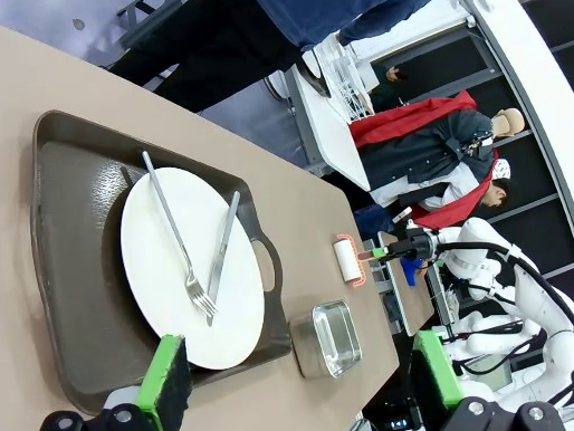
**Depth estimate for point (428, 179), please. I need it in m. A rough figure will do. Digits only.**
2.0

**Give me the depth of point (300, 348). I need it in m. A rough figure will do. Digits only.**
0.6

**Which of point (76, 80) or point (390, 199) is the shorter distance from the camera?**
point (76, 80)

**Now determine: point (449, 130) or point (542, 229), which is farther from the camera?**
point (542, 229)

**Let me check the distance from point (390, 199) to point (300, 348). I need it in m. A rough figure will do. Digits only.**
1.6

**Compute the depth of point (322, 415) in camera coordinates. I need it in m. A rough figure will do. Digits only.**
0.6

